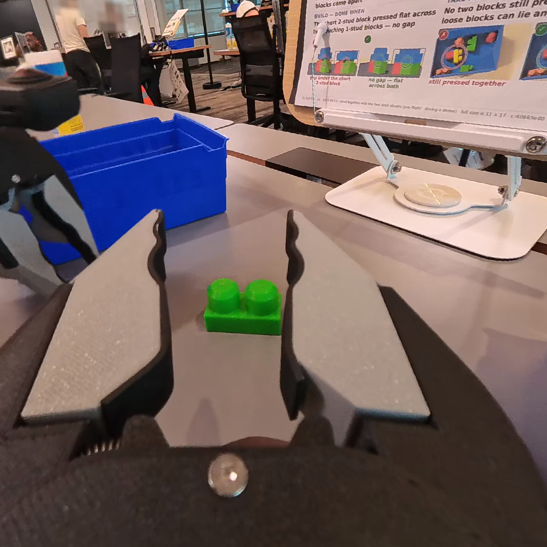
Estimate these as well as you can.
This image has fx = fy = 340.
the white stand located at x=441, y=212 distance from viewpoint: 42 cm
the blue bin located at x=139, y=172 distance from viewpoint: 35 cm
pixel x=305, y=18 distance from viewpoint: 35 cm
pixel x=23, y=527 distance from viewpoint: 4 cm
